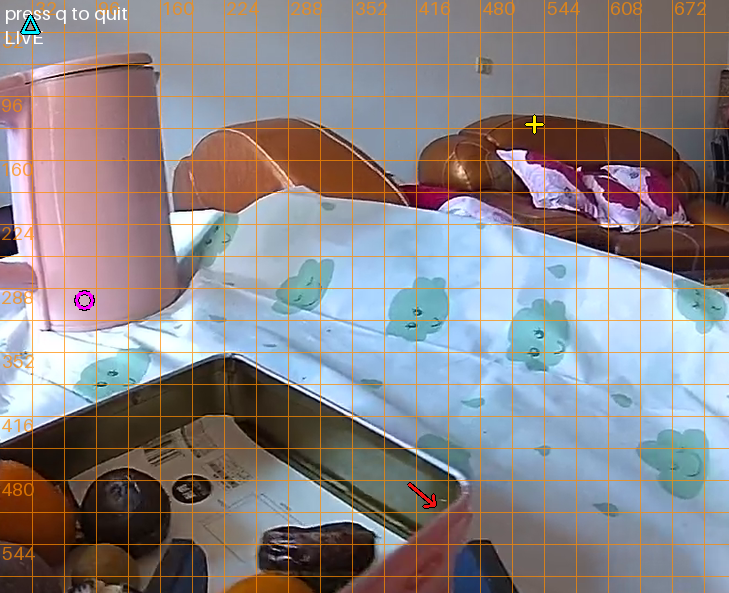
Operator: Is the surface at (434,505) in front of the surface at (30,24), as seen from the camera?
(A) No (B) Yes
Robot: (B)
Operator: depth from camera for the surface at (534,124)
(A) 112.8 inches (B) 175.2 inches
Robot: (A)
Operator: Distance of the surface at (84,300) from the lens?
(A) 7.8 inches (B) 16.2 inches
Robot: (B)
